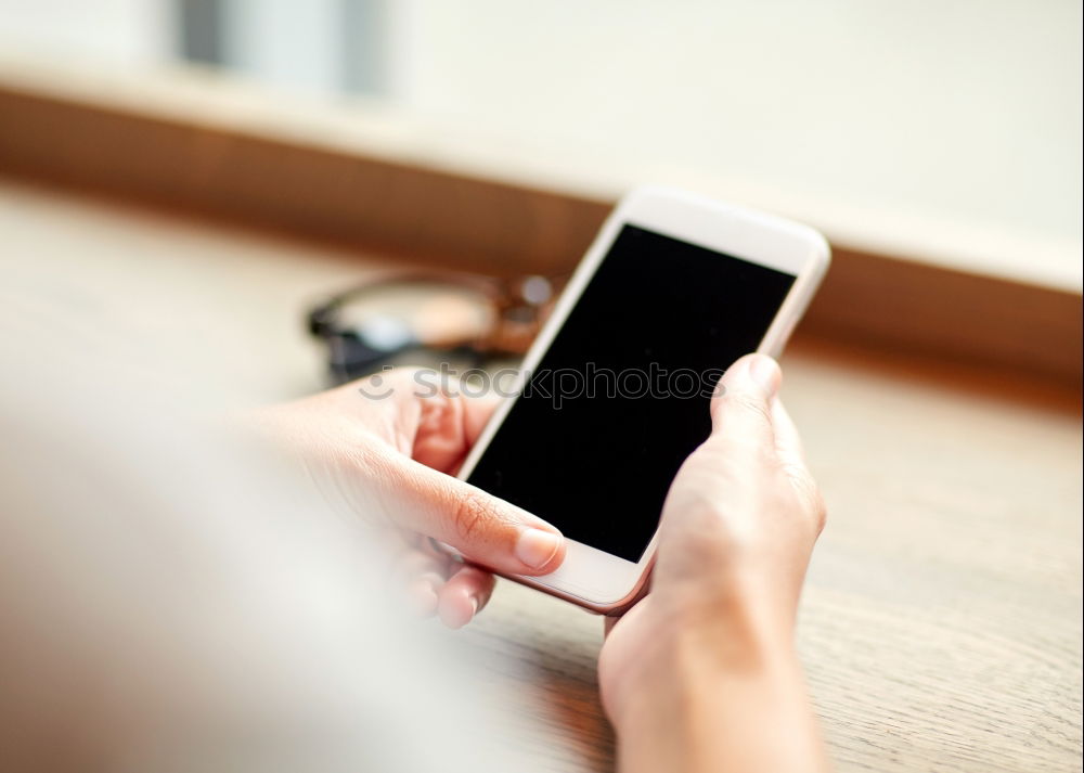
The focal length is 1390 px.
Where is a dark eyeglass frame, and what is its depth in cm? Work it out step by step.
Position in the image: (477, 349)
Endpoints: (310, 334), (551, 306)
Size in the image = √((551 - 310)² + (334 - 306)²) = 243 px
True size ≈ 9.2 cm
Distance = focal length × true size / size in the image = 1390 × 9.2 / 243 = 52.6 cm
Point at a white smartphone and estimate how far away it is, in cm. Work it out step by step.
Position in the image: (639, 376)
Endpoints: (518, 581), (736, 207)
Size in the image = √((736 - 518)² + (581 - 207)²) = 433 px
True size ≈ 13.1 cm
Distance = focal length × true size / size in the image = 1390 × 13.1 / 433 = 42.1 cm
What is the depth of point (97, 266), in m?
0.571
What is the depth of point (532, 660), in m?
0.388
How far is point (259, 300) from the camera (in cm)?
55.1
